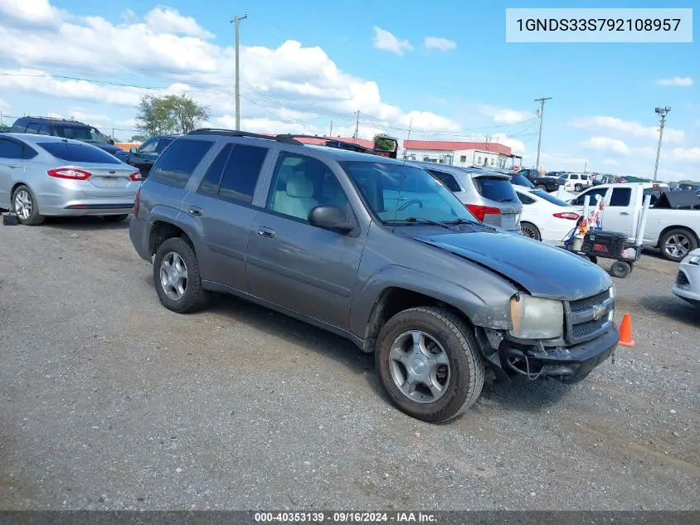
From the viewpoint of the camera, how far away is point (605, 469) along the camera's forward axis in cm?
348

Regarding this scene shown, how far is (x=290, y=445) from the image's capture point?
3.46m

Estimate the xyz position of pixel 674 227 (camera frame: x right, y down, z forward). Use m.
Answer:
(7.34, -0.79, 12.64)

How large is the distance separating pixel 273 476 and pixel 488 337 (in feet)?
5.16

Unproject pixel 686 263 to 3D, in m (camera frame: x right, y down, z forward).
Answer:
(4.20, 0.01, 6.98)

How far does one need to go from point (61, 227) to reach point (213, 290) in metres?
6.12

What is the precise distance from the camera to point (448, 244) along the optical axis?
4094 millimetres

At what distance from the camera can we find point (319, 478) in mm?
3142

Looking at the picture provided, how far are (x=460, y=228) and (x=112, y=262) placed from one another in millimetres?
5386

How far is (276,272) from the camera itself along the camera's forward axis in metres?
4.71

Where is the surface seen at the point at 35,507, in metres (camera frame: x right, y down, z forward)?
(-1.55, 1.21, 2.75)

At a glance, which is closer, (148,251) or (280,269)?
(280,269)

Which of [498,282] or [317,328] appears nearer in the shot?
[498,282]

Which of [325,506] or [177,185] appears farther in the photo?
[177,185]

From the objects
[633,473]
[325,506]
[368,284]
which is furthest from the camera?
[368,284]

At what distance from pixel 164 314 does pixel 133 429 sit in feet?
7.78

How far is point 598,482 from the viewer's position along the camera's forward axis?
3.34 meters

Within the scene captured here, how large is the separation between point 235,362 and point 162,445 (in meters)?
1.36

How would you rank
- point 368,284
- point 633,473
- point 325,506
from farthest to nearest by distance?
point 368,284 → point 633,473 → point 325,506

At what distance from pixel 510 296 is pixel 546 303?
27 centimetres

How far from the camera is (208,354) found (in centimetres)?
481

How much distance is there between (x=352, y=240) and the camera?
427 cm

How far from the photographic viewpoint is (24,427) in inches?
136
